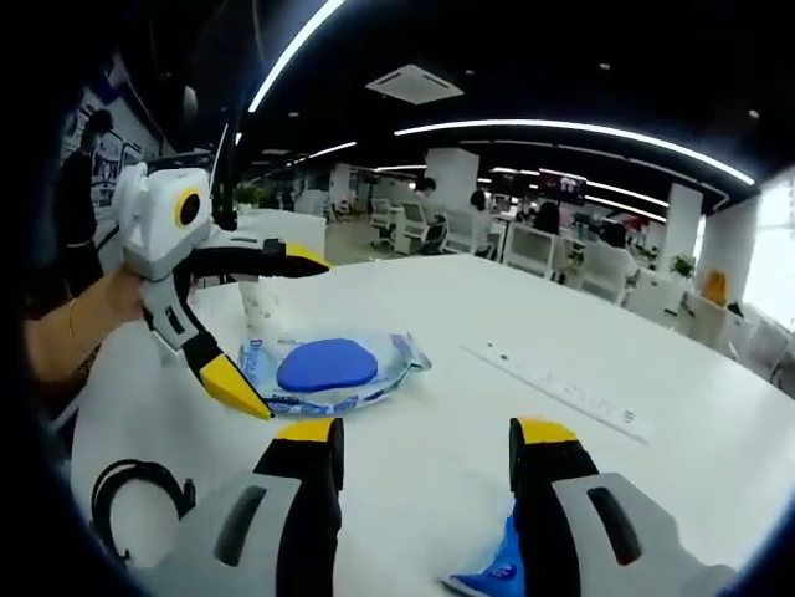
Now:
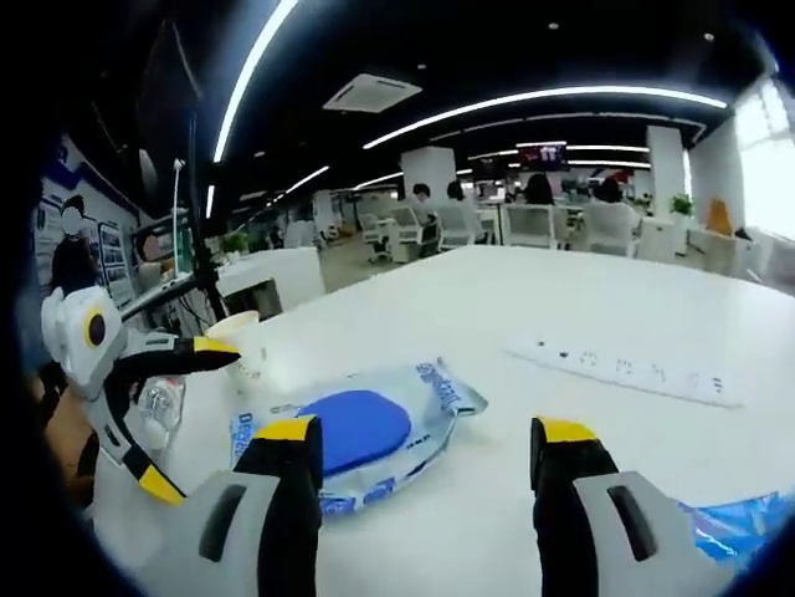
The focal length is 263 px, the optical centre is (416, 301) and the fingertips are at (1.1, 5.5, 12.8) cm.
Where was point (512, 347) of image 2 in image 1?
[466, 342]
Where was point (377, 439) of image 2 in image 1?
[352, 372]
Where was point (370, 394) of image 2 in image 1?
[353, 343]
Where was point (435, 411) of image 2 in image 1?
[396, 363]
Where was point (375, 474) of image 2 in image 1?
[346, 393]
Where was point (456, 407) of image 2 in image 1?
[410, 362]
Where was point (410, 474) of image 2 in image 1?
[369, 398]
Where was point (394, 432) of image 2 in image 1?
[364, 369]
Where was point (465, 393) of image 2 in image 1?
[419, 357]
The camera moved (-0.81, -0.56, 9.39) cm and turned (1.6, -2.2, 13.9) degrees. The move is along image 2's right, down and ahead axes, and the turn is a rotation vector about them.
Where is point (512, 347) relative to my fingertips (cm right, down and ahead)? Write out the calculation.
Match in image 1: (466, 342)
Lens distortion: too large to triangulate
Depth ≈ 30.1 cm
Right of the camera ≈ 11.7 cm
Down from the camera ≈ 5.6 cm
From the fingertips = (right, down, depth) - fingertips = (11.7, 5.6, 30.1) - (1.1, 5.5, 12.8) = (10.6, 0.1, 17.3) cm
If I closed now, would that point be between the fingertips? no
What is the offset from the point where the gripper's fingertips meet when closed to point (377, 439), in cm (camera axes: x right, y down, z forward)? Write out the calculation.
Match in image 1: (352, 372)
Lens distortion: too large to triangulate
Depth ≈ 17.1 cm
Right of the camera ≈ -2.9 cm
Down from the camera ≈ 10.1 cm
From the fingertips = (right, down, depth) - fingertips = (-2.9, 10.1, 17.1) - (1.1, 5.5, 12.8) = (-4.0, 4.6, 4.3) cm
If I closed now, would that point be between the fingertips? no
